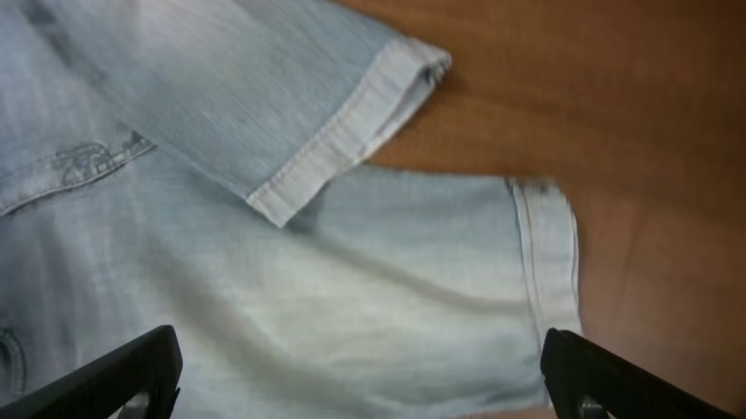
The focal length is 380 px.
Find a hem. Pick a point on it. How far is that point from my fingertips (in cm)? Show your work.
Where the fingertips would meet: pixel (368, 347), depth ≈ 9.5 cm
Hem: pixel (410, 64), depth ≈ 31.1 cm
Ahead = object depth - fingertip depth = 31.1 - 9.5 = 21.6 cm
Right of the fingertips ≈ 3.4 cm
Down from the fingertips ≈ -15.3 cm
Distance = √(ahead² + right² + down²) = √(21.6² + 3.4² + (-15.3)²) = 26.7 cm
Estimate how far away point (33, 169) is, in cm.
31.7
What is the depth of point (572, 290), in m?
0.283
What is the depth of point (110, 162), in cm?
31.4
